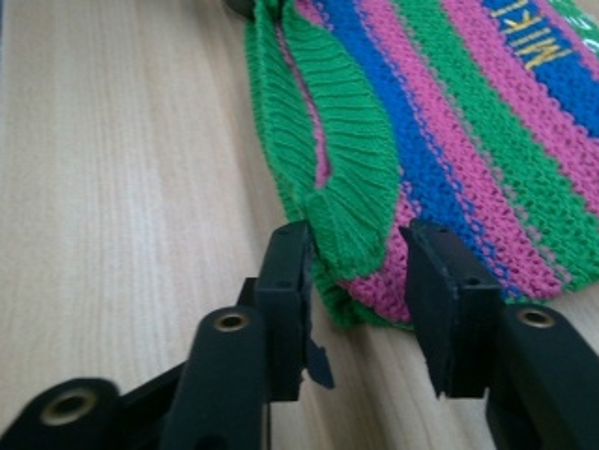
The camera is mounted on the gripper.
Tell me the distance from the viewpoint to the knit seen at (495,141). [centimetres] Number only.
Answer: 11.8
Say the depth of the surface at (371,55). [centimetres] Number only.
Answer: 15.6
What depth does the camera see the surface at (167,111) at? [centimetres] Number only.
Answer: 15.9
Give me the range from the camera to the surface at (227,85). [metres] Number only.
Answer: 0.163
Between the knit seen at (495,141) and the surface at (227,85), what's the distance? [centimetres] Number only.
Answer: 10.3
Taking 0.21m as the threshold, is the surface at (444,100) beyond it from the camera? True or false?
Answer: False.
